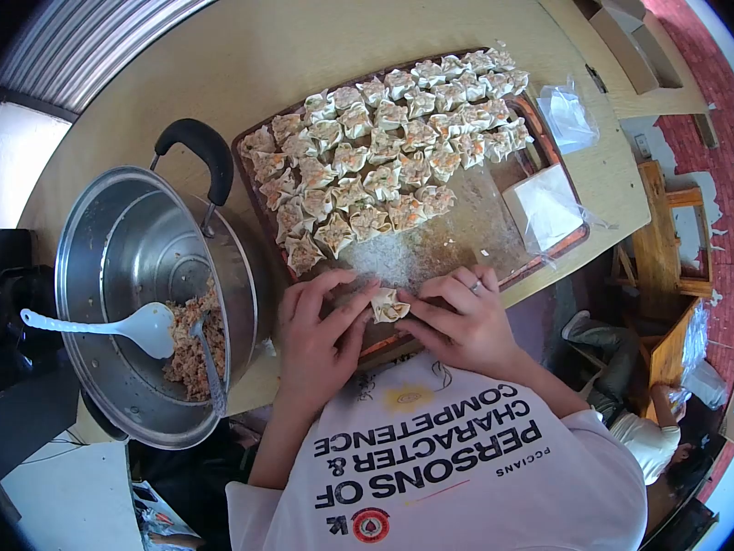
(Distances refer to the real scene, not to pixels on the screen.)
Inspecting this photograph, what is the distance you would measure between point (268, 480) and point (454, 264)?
1.137ft

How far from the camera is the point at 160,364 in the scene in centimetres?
29.7

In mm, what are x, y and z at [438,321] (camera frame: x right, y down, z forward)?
(66, 42, 251)

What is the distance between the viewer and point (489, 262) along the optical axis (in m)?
0.294

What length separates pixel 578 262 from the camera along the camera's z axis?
0.310m

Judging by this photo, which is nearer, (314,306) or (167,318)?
(314,306)

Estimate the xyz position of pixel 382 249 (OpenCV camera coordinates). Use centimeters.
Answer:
(1.6, -2.6, 29.2)

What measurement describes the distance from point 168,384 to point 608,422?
4.735 feet

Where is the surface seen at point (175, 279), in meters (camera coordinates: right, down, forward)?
(-0.258, 0.004, 0.314)

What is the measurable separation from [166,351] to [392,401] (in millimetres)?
285

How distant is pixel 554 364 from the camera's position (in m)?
1.423

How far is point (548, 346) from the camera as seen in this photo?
1.414 metres

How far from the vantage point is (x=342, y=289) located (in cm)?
29.5

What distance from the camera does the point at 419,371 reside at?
28.4 centimetres

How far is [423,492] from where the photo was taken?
157 millimetres

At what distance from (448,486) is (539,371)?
193 mm

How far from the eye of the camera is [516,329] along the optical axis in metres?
1.375

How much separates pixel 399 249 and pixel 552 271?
21.0 centimetres

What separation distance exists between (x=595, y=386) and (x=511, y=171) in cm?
127.4
